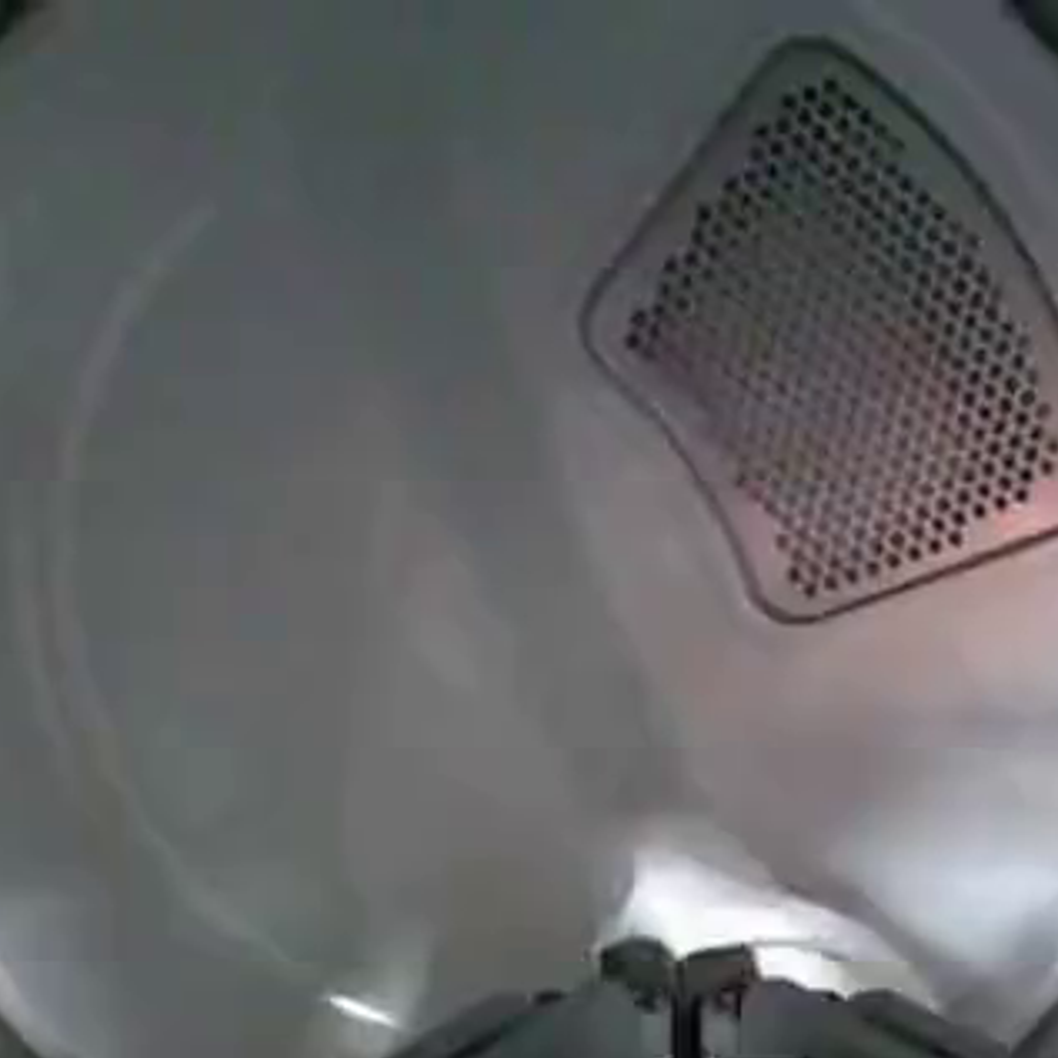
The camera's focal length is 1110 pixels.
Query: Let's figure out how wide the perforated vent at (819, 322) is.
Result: 14.8 centimeters
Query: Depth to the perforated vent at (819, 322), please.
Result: 43.6 centimeters
